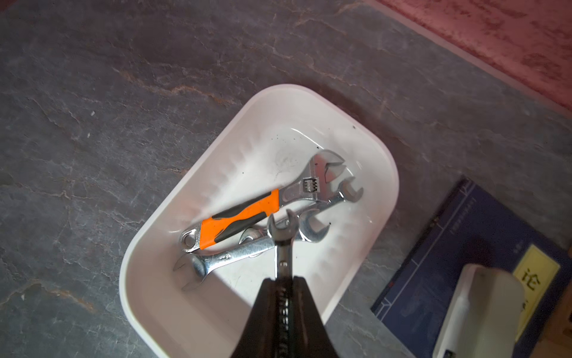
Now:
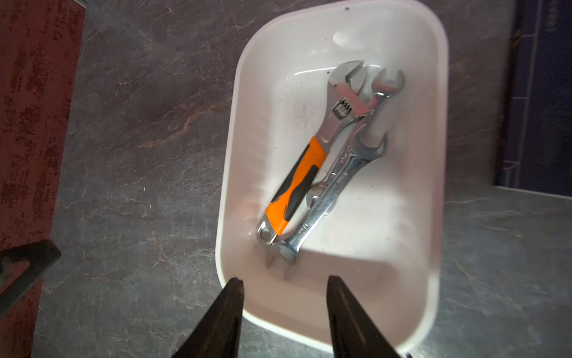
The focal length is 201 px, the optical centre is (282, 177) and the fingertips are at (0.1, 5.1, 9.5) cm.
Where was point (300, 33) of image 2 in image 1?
[315, 110]
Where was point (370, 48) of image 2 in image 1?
[353, 157]
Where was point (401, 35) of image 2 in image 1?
[375, 170]
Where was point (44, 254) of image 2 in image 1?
out of view
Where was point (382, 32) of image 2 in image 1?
[366, 155]
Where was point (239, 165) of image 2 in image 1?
[204, 169]
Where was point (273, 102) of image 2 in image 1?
[265, 135]
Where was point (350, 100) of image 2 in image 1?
[319, 182]
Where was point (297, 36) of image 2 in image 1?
[311, 111]
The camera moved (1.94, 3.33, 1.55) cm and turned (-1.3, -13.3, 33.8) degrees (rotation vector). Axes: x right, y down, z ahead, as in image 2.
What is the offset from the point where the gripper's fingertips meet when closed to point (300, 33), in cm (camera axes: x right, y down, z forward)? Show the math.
Match in image 1: (315, 110)
Lens distortion: small, but non-square pixels can throw off triangulation
Depth by eye ≈ 19.2 cm
Right of the camera ≈ 1.7 cm
Down from the camera ≈ -12.8 cm
Offset = (right, down, depth) − fingertips = (1.7, -12.8, 19.2) − (0.1, 5.1, 9.5) = (1.6, -17.9, 9.7) cm
Between the fingers? no
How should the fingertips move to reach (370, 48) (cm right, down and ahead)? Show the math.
Match in image 1: (353, 157)
Lens distortion: small, but non-square pixels can throw off triangulation
Depth by eye ≈ 19.3 cm
Right of the camera ≈ 8.5 cm
Down from the camera ≈ -11.6 cm
Offset = (right, down, depth) − fingertips = (8.5, -11.6, 19.3) − (0.1, 5.1, 9.5) = (8.4, -16.7, 9.8) cm
Between the fingers? no
